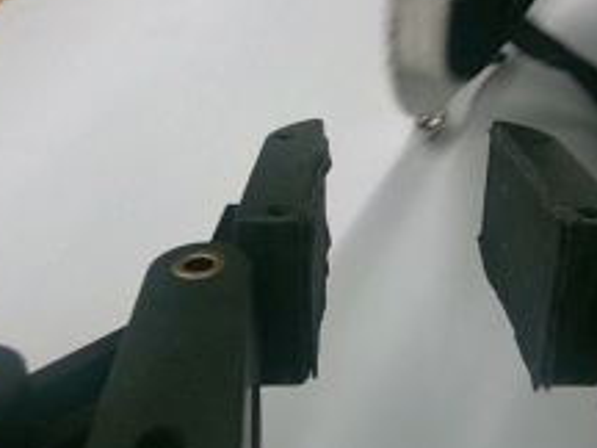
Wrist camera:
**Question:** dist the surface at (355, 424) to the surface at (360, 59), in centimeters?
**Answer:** 13.9cm.

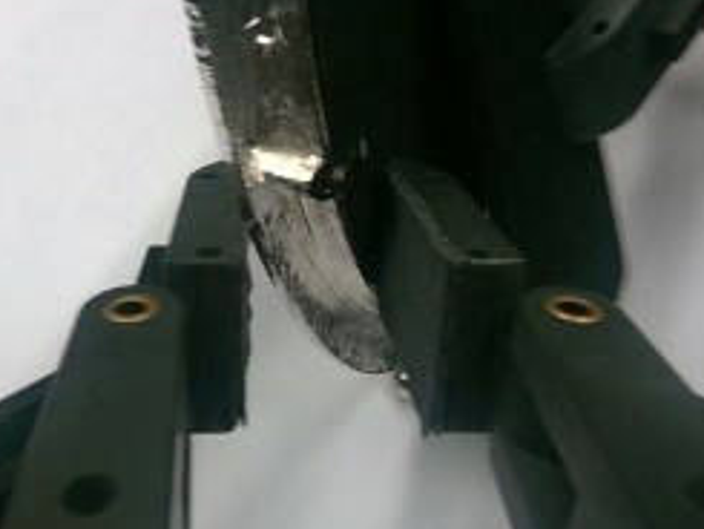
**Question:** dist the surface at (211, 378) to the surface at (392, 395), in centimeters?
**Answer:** 9.2cm.

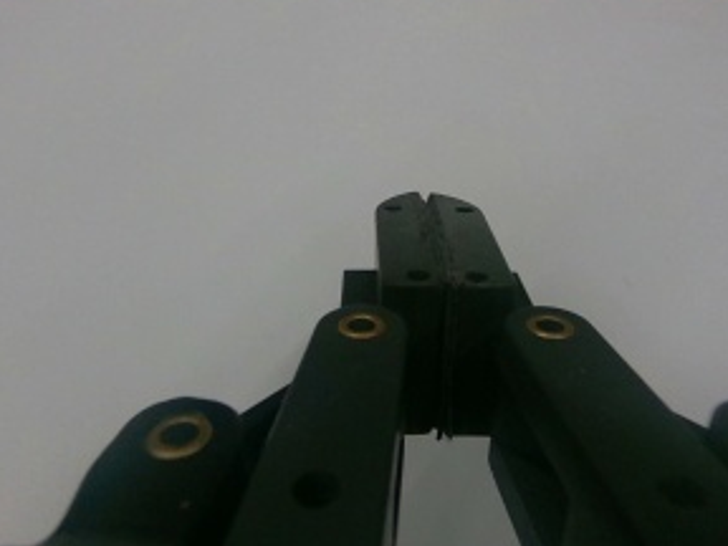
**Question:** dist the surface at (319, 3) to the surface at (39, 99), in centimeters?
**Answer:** 10.9cm.

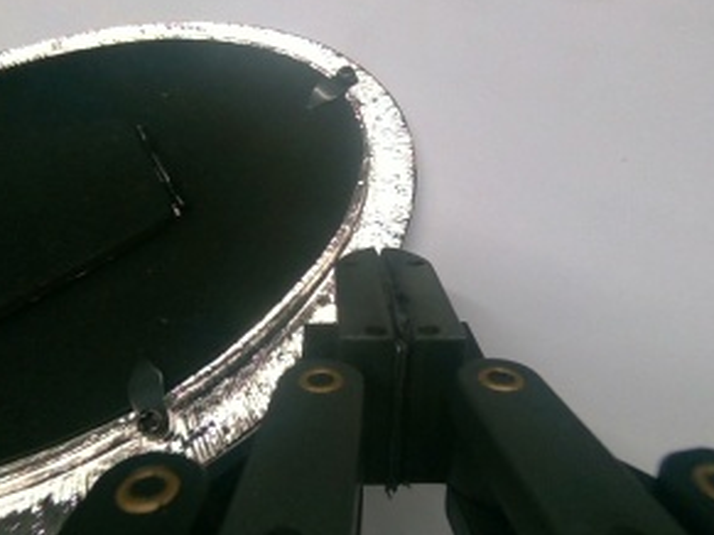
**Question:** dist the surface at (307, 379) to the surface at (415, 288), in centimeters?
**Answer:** 2.8cm.

